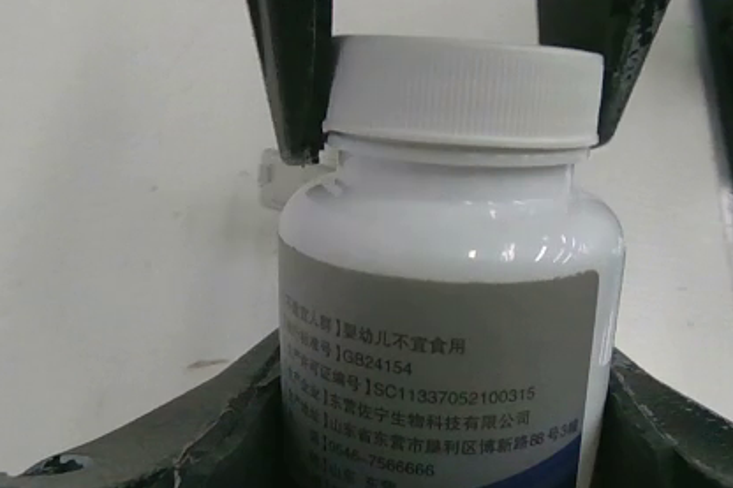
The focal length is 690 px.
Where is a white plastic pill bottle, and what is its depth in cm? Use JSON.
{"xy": [450, 407], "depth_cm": 8.4}
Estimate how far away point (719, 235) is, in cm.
34.4
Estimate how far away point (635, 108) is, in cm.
37.4
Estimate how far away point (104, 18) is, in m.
0.343
